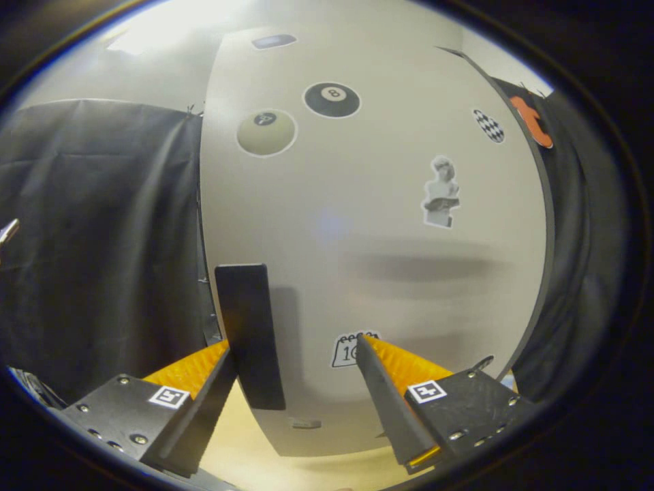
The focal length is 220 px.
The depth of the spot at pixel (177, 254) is 0.63 m.
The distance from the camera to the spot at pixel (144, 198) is 0.51 m.
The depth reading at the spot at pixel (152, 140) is 0.54 m.
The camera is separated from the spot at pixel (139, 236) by 0.49 m.
